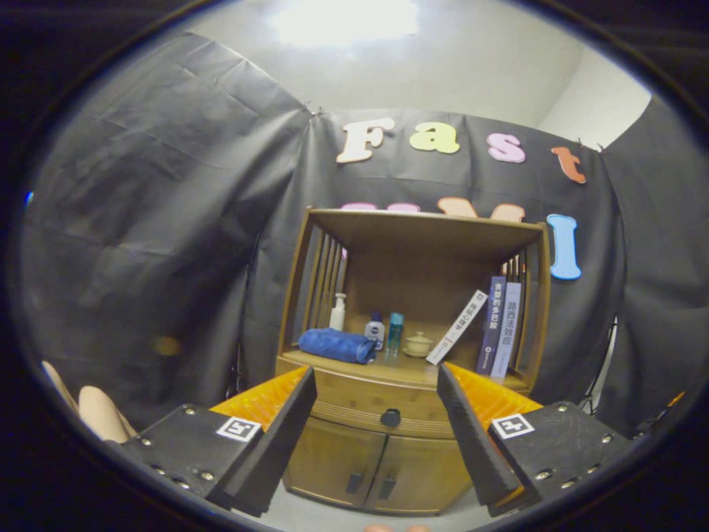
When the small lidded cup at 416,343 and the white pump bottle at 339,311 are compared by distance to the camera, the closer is the small lidded cup.
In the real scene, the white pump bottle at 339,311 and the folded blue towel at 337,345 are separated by 0.221 metres, point to point.
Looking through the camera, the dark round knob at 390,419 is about 0.373 metres away.
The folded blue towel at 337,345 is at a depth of 0.522 metres.
